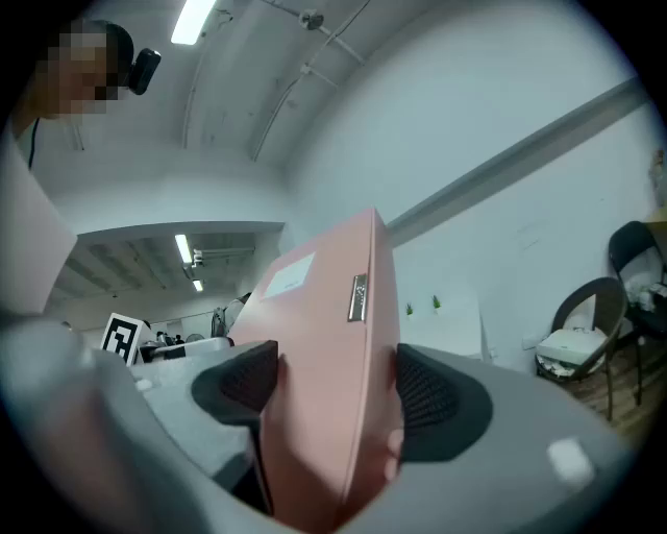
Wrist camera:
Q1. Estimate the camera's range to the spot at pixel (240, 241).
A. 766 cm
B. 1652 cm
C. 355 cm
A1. C

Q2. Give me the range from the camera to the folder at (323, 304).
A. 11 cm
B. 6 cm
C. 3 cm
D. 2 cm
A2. A

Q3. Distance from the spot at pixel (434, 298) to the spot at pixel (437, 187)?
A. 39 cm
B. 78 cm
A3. B

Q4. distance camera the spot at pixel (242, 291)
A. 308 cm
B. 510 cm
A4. B

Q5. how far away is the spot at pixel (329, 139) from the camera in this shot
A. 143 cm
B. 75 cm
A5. A

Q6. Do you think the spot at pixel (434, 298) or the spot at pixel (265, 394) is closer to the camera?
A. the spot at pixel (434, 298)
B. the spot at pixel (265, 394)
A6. B

